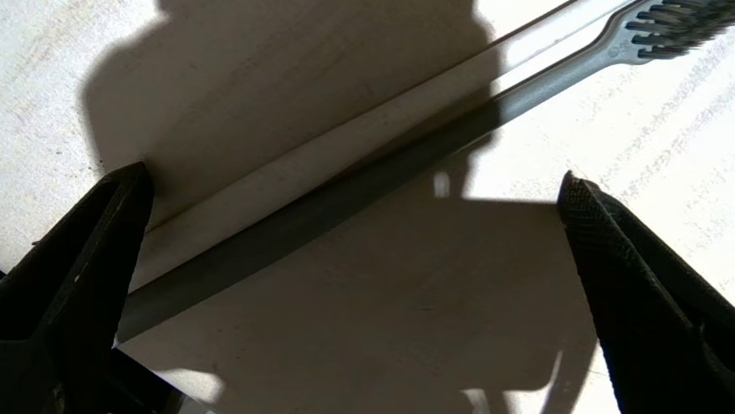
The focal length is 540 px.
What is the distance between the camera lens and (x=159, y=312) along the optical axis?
132 millimetres

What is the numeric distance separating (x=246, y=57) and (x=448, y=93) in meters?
0.04

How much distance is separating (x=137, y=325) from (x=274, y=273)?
1.55 inches

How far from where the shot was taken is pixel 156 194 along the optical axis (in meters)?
0.12

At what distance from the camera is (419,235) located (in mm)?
125

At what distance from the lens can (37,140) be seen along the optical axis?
11.4cm

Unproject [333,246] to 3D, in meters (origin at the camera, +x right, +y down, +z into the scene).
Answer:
(-0.009, 0.009, 0.128)

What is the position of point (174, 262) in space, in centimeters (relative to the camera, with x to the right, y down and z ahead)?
(-4.8, 1.3, 12.9)

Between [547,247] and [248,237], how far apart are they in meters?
0.07

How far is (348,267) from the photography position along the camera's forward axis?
12.9 centimetres

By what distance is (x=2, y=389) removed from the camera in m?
0.06

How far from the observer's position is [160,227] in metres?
0.13

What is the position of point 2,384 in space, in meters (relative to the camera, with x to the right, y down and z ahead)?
(-0.045, 0.022, 0.062)

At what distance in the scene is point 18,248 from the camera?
0.413 ft

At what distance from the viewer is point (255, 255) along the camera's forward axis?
0.412 ft

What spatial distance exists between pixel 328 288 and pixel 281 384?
0.03 meters

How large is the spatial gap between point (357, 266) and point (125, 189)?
0.180 feet
